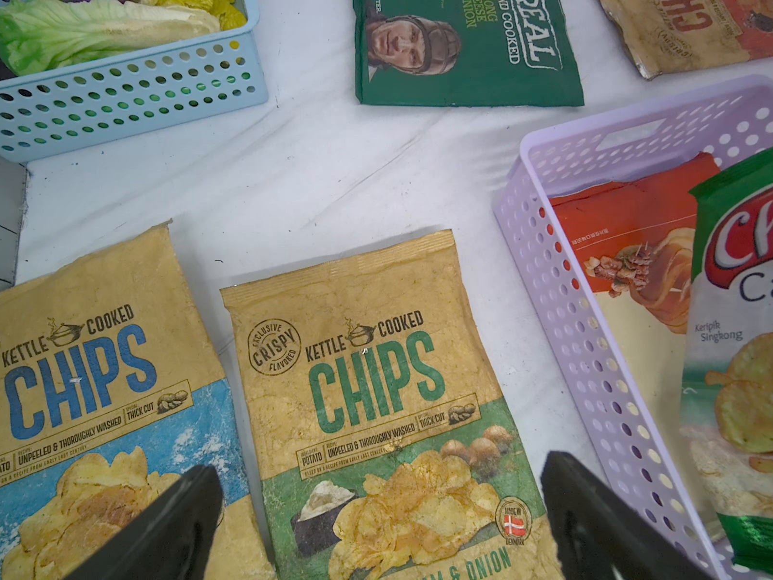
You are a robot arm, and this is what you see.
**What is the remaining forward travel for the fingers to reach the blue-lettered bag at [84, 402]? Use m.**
around 0.132 meters

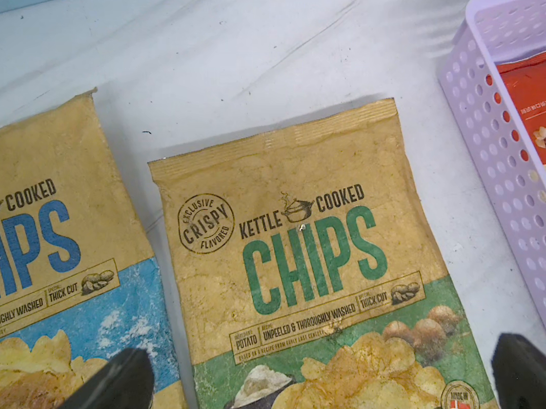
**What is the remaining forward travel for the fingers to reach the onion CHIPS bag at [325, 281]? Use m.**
around 0.137 meters

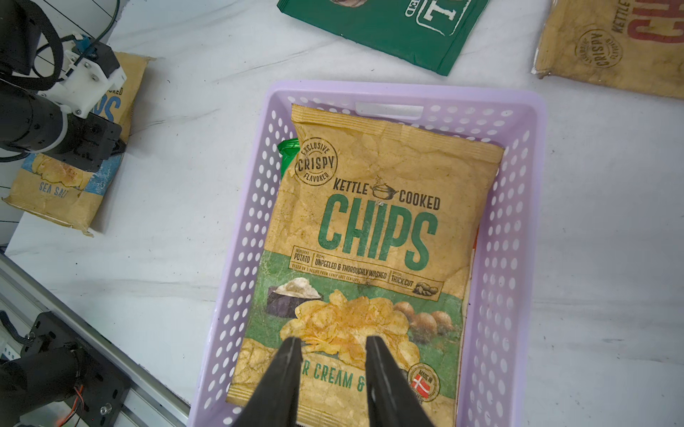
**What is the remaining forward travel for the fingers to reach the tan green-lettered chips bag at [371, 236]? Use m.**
around 0.134 meters

